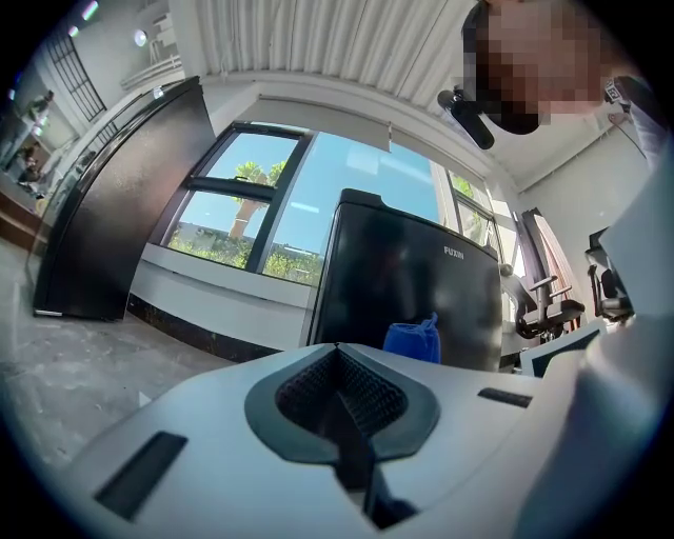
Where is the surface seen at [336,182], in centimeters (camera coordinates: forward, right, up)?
(149.1, 1.4, 84.0)

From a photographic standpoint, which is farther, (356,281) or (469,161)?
(469,161)

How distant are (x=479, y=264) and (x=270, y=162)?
5.405ft

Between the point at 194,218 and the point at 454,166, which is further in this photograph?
the point at 454,166

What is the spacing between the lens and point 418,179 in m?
1.849

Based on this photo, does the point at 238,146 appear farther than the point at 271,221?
Yes

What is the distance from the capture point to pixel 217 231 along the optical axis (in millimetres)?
1058

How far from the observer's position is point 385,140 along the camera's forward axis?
1.486m

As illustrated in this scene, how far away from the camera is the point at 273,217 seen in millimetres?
1022

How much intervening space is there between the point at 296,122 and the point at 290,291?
1749 millimetres

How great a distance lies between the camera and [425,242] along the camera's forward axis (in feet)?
0.774

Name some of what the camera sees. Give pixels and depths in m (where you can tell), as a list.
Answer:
- cloth [414,339]
- fridge [410,283]: 0.213 m

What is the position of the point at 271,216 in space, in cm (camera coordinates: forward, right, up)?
(102.3, -43.7, 34.2)

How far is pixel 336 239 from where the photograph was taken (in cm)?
21.8

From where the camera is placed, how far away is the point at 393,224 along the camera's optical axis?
23.4cm

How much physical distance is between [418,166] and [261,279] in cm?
249.1

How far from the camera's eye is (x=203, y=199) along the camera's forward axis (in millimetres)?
1096

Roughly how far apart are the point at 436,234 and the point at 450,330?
0.159 meters
